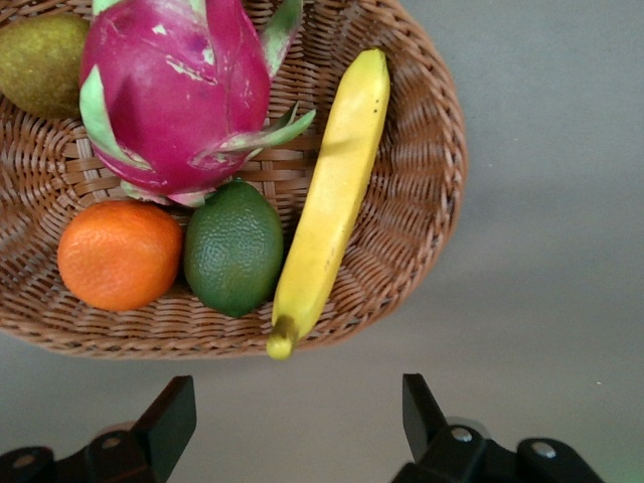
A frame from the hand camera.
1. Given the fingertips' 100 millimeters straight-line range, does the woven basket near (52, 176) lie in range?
No
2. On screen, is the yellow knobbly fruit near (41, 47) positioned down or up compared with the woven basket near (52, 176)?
Up
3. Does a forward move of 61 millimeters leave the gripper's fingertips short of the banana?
Yes
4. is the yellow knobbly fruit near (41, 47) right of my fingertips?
No
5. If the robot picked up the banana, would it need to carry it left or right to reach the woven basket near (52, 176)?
Left
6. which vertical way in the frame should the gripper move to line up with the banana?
Up
